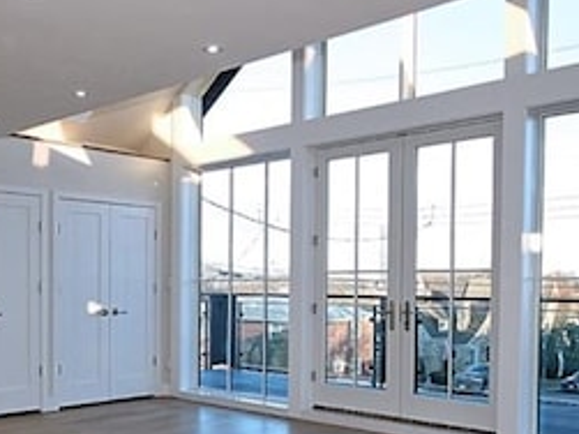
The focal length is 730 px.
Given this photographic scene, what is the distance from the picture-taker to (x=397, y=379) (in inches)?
237

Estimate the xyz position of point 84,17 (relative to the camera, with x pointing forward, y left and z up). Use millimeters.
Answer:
(3556, 998, 950)

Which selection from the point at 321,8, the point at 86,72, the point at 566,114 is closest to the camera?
the point at 321,8

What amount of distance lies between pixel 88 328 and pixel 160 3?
14.4 feet

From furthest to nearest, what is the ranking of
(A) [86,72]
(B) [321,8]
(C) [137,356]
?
(C) [137,356], (A) [86,72], (B) [321,8]

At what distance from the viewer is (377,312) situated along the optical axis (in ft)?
20.4

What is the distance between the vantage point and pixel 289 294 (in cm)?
675

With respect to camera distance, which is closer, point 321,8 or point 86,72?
point 321,8

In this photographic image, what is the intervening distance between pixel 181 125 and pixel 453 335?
3.65m

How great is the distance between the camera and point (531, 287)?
212 inches

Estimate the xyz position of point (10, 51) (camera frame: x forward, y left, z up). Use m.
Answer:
(4.00, 1.55, 0.90)

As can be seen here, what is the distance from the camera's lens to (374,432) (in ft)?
19.5

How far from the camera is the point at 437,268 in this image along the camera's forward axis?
19.4 feet

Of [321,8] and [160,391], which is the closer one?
[321,8]

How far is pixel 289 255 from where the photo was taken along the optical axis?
683 centimetres

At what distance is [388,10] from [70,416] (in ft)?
15.0

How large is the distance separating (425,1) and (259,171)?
152 inches

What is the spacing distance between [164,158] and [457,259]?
353 cm

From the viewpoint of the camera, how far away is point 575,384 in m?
5.34

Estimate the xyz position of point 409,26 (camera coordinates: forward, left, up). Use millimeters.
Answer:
(6233, -912, 1480)

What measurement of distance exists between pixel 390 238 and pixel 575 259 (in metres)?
1.44

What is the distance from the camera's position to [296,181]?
22.1 feet

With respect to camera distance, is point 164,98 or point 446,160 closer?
point 446,160
